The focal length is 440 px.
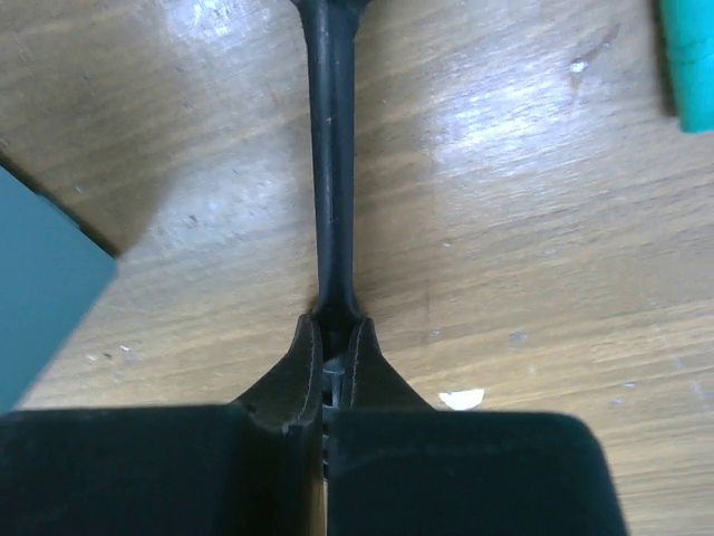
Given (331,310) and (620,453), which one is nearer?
(331,310)

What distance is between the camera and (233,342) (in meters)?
0.160

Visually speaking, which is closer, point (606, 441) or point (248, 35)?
point (248, 35)

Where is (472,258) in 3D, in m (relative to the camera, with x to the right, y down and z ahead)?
(0.035, -0.004, 0.135)

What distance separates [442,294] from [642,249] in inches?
2.41

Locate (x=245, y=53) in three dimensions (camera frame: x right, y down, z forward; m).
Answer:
(-0.026, -0.050, 0.101)

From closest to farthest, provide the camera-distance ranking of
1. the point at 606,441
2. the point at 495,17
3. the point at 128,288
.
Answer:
the point at 495,17, the point at 128,288, the point at 606,441

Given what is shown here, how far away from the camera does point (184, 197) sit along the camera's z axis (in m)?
0.124

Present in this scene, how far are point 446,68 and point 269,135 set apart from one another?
4.7 centimetres

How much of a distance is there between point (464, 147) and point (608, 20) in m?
0.040

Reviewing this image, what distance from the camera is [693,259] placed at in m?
0.133

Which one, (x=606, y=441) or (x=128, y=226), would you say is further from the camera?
(x=606, y=441)

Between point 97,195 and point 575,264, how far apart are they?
0.472 ft

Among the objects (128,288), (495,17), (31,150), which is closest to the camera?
(495,17)

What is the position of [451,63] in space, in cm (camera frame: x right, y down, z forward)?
(2.1, -4.8, 10.1)

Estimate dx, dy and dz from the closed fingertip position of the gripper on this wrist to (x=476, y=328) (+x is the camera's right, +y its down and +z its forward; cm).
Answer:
(4.7, 0.1, 0.4)

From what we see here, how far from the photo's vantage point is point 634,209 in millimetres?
123

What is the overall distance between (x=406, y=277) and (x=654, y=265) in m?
0.077

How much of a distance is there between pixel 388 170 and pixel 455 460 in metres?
0.095

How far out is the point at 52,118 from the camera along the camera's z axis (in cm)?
11.1

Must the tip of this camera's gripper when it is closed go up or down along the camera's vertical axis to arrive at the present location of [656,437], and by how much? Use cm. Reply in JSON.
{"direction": "down", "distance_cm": 5.4}

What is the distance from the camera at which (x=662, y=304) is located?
0.144 m

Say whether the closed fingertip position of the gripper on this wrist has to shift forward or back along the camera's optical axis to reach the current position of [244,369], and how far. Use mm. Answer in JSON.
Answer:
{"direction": "forward", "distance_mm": 20}

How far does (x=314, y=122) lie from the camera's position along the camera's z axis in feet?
0.345

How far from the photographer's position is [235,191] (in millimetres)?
123

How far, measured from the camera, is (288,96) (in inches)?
4.20

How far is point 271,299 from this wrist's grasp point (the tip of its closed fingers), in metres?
0.026
